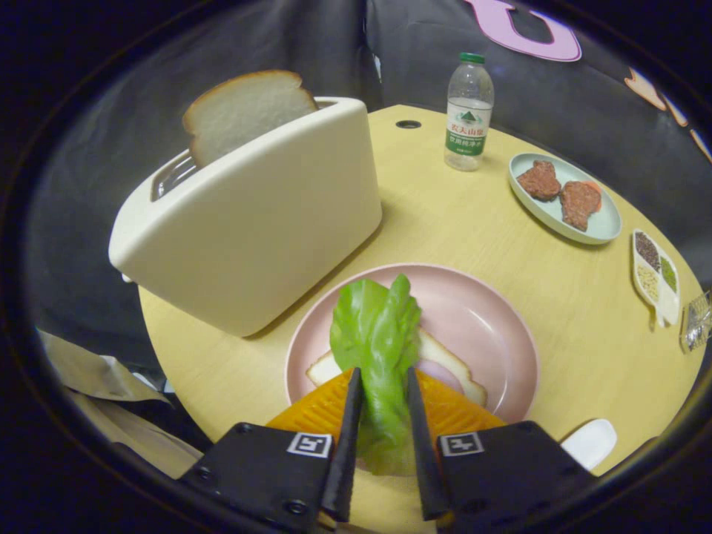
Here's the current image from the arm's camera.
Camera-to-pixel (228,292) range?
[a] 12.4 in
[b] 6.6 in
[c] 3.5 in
[b] 6.6 in
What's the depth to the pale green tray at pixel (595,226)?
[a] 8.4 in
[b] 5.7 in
[a] 8.4 in
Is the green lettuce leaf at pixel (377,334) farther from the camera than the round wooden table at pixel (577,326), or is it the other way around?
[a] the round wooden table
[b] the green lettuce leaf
[a] the round wooden table
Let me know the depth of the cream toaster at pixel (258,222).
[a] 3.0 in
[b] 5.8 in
[b] 5.8 in
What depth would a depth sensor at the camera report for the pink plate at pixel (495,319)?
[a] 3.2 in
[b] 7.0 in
[b] 7.0 in
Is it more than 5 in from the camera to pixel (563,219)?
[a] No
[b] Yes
[b] Yes
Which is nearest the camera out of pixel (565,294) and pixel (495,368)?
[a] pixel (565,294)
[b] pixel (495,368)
[b] pixel (495,368)
